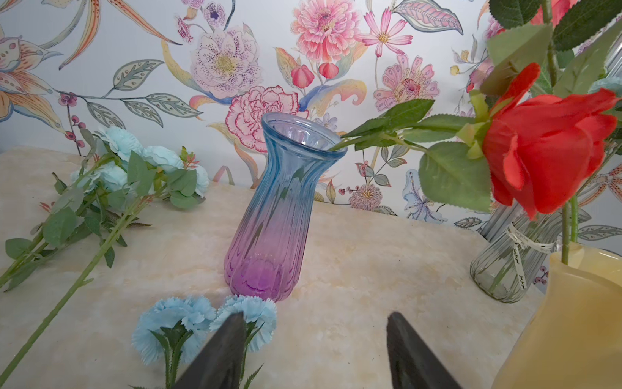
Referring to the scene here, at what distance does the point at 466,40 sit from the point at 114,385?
728 mm

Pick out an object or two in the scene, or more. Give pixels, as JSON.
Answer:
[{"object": "ribbed clear glass vase", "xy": [508, 273]}, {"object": "ribbed blue-to-purple glass vase", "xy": [271, 213]}]

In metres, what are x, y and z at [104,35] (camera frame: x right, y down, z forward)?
(-0.323, -0.233, 0.397)

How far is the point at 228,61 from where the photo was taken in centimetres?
44.4

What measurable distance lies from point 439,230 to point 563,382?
1.742 ft

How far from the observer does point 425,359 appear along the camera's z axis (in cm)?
7.1

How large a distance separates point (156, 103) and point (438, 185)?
0.485m

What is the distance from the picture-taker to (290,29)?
437 millimetres

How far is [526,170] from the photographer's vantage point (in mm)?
131

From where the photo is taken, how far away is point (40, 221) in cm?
34.3

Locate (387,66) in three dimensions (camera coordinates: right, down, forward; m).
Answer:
(0.154, -0.242, 0.500)

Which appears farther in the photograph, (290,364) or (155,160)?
(155,160)

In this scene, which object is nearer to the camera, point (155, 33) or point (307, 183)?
point (307, 183)

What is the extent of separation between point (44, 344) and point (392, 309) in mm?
414

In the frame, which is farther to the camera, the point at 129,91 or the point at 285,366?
the point at 129,91

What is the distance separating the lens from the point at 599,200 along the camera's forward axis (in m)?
0.599

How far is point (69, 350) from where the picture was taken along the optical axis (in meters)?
0.247

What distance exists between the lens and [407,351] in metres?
0.076
